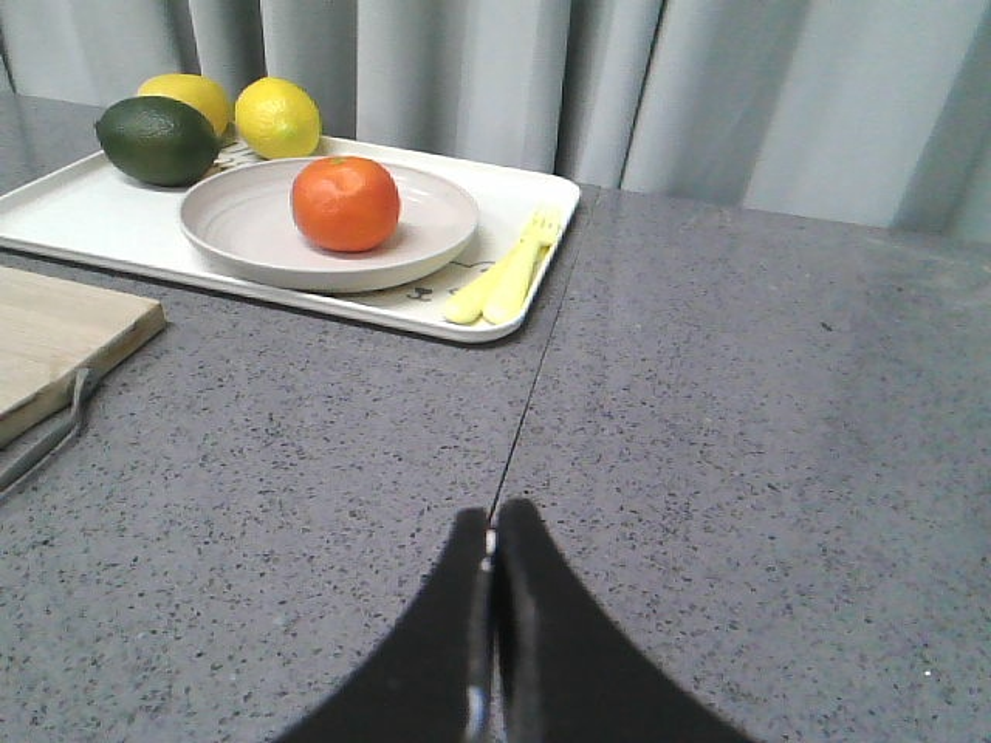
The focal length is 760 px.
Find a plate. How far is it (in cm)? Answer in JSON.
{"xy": [236, 215], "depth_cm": 54.7}
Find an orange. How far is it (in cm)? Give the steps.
Position in the image: (346, 197)
Opposite edges: (291, 204), (400, 204)
Apparent size = 400 - 291 = 109 px
Actual size ≈ 6.9 cm
Depth = focal length × actual size / apparent size = 760 × 6.9 / 109 = 48.1 cm
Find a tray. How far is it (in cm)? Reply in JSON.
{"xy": [87, 215], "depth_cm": 53.4}
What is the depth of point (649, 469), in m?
0.351
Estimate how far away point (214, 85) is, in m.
0.650
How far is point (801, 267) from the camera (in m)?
0.547
